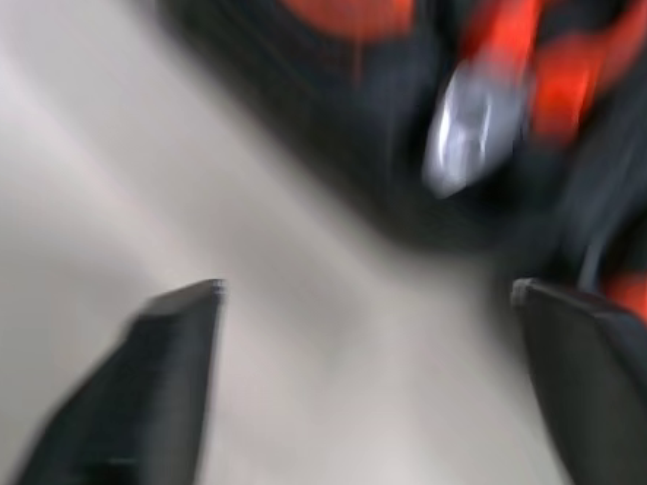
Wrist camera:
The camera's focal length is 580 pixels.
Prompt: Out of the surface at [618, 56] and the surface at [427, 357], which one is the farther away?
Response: the surface at [618, 56]

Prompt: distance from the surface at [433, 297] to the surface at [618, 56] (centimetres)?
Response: approx. 10.6 cm

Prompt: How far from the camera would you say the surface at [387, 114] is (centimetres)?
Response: approx. 14.5 cm

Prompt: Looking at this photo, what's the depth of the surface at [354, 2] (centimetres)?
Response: approx. 15.6 cm

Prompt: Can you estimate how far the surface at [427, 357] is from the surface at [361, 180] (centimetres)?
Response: approx. 4.7 cm

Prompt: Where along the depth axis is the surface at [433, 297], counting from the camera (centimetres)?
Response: approx. 14.7 cm

